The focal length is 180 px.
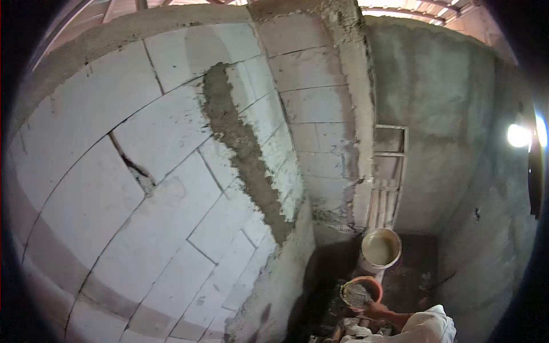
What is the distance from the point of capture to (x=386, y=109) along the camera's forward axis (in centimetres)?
158.0

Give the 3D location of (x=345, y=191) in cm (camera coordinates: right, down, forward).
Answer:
(50.6, 11.8, 118.0)

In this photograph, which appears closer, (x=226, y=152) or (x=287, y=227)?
(x=226, y=152)

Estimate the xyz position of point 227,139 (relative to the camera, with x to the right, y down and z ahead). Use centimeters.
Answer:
(-17.4, -13.0, 62.4)

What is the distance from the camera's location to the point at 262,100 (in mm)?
799

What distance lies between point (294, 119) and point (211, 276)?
0.913m

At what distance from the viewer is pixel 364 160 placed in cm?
92.1

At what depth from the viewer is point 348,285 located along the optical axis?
102.3cm

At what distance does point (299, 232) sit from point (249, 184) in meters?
0.795

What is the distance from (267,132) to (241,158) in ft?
0.776

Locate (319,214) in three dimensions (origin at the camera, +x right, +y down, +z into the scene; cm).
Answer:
(39.5, 34.5, 149.1)

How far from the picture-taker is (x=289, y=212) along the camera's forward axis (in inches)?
46.06

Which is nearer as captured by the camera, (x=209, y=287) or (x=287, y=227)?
(x=209, y=287)

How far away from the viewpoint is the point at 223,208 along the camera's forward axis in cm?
64.9

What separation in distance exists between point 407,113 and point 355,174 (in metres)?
1.282

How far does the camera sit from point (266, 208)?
0.921 metres

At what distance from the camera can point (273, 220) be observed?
0.999m

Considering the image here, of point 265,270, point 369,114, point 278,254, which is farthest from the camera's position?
point 278,254

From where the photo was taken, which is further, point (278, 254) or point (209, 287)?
point (278, 254)

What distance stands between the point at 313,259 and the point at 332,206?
1794 millimetres

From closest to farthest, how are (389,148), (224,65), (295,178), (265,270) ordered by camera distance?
1. (224,65)
2. (265,270)
3. (295,178)
4. (389,148)

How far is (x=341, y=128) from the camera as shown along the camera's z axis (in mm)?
880

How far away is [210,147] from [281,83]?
56.6cm
